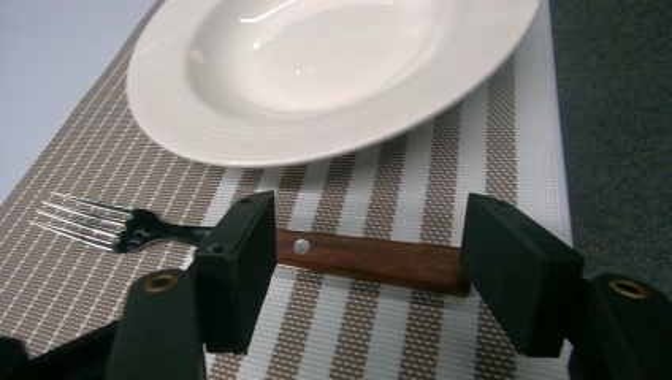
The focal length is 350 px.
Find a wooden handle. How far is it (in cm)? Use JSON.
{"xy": [414, 265], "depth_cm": 12.2}
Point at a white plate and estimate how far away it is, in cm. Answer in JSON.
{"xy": [276, 83], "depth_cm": 19.8}
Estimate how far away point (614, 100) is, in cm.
102.9
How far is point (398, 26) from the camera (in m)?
0.20
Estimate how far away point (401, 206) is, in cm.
14.4
